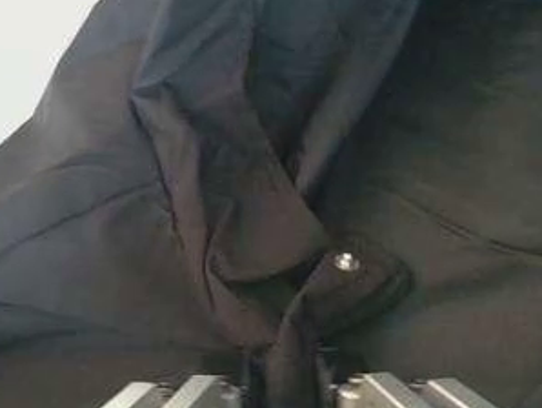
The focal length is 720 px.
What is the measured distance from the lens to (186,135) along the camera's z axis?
246 millimetres

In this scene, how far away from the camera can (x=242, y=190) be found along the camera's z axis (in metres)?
0.249

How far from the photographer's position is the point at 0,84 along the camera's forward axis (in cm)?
61.2

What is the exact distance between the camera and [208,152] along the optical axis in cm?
24.9

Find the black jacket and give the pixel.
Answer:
(419, 122)

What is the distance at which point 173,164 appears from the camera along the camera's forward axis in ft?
0.808
